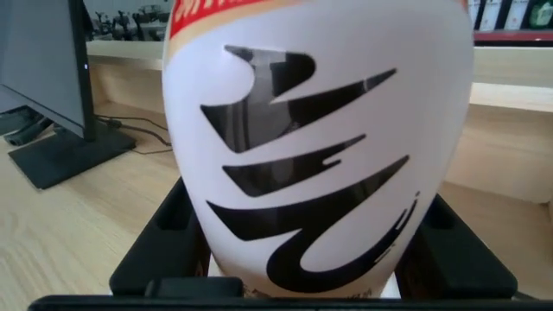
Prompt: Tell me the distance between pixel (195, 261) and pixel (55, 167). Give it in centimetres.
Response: 60.8 cm

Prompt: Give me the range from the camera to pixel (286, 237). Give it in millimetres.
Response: 63 mm

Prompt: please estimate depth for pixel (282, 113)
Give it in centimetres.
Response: 5.0 cm

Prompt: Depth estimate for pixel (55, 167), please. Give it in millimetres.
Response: 541 mm

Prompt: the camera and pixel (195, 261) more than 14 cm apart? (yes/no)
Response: no

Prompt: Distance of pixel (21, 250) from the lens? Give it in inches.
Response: 15.0 in

